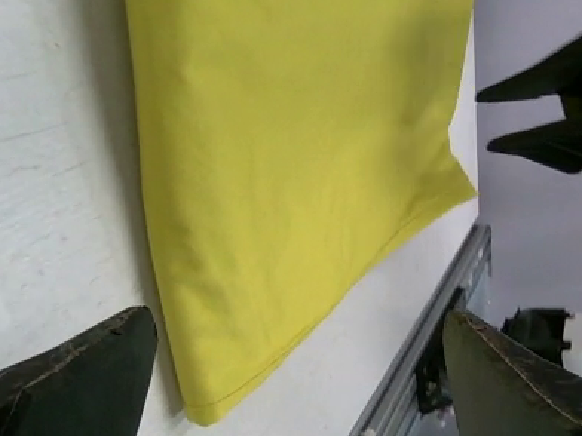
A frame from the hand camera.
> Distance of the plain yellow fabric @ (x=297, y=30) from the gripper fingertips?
0.182m from the fingertips.
